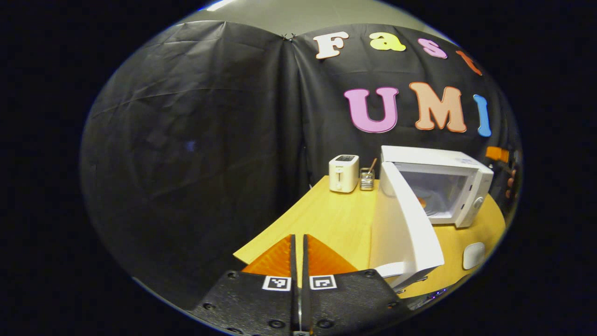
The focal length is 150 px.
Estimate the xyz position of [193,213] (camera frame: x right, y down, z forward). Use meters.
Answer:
(-0.387, 0.178, 0.436)

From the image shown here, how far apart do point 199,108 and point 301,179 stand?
2.613 ft

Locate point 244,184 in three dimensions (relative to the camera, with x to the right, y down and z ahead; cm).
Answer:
(-23.4, 6.3, 61.8)

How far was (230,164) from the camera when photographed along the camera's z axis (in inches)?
22.03

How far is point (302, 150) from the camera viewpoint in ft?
3.246

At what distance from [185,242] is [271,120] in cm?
75.1

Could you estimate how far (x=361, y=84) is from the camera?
2.237 feet

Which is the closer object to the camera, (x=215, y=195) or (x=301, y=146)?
(x=215, y=195)

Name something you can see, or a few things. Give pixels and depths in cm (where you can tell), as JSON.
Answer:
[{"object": "wooden table", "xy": [336, 219], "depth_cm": 51.3}, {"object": "white microwave oven", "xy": [438, 186]}]

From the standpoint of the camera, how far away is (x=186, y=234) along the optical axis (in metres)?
0.403

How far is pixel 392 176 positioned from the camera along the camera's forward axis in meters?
0.276

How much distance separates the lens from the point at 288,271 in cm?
7.8

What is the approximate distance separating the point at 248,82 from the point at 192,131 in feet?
1.256

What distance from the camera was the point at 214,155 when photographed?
501mm

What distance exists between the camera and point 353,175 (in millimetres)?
677

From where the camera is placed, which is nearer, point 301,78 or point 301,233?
point 301,233

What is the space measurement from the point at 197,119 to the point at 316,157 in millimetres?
765

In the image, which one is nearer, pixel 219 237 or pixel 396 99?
pixel 219 237
